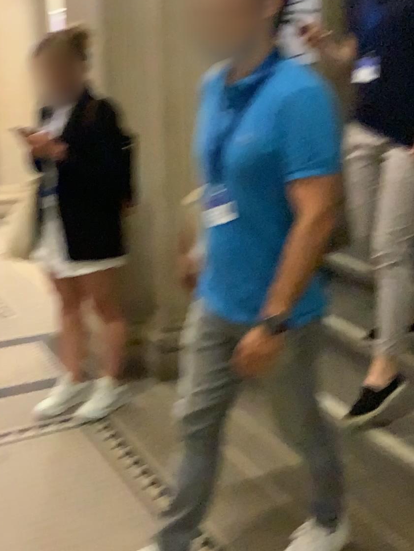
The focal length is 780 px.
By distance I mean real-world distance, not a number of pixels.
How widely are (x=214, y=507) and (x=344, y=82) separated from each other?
59.1 inches

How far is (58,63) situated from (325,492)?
1766mm

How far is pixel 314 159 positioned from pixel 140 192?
1.55 meters

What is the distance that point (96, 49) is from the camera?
3530 millimetres

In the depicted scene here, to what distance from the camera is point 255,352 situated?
6.64 feet

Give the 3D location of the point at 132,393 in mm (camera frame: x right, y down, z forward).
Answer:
(-323, 516, 3454)

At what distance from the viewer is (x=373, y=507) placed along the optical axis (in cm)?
252

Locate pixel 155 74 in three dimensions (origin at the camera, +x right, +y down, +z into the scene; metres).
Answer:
(-0.21, -0.84, 3.30)

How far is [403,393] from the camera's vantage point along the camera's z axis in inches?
113

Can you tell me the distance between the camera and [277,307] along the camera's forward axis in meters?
1.90

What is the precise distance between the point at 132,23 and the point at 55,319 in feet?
5.55

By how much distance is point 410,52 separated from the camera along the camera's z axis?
8.82ft

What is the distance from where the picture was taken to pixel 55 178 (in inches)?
116

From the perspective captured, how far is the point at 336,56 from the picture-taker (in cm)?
270

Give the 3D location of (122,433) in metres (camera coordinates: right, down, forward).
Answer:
(-0.33, 0.62, 3.10)

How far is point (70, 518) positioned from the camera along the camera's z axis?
2.54 meters
